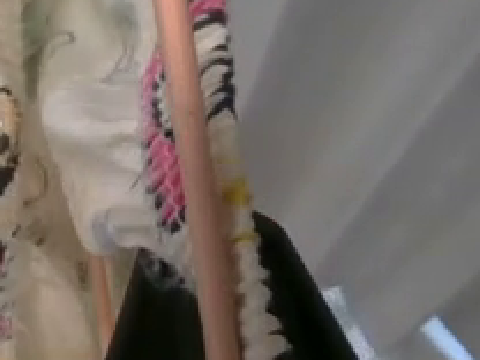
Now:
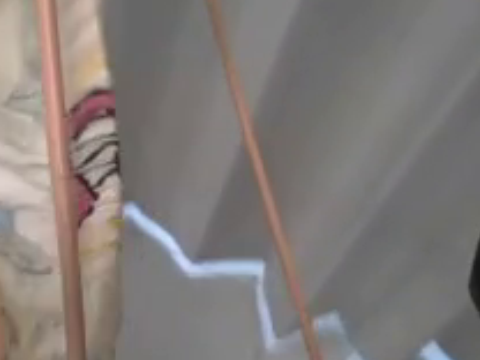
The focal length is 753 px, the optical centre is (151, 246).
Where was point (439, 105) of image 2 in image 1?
[442, 79]
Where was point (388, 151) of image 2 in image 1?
[390, 126]
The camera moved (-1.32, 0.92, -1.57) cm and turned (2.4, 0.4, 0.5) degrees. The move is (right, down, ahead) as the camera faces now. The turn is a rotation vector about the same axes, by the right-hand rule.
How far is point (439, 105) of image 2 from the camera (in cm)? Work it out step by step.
Same point in image 1: (442, 79)
Lens distortion: small
With the camera's turn undone = (442, 79) rotated by (-2.4, -0.4, -0.5) degrees = (432, 110)
Shift in x = 432 - 439 = -7 px, too small to triangulate
Depth ≈ 82.5 cm
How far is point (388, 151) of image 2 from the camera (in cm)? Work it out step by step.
Same point in image 1: (390, 126)
Lens distortion: small
With the camera's turn undone = (390, 126) rotated by (-2.4, -0.4, -0.5) degrees = (382, 156)
Shift in x = 382 - 388 = -6 px, too small to triangulate
Depth ≈ 89.7 cm
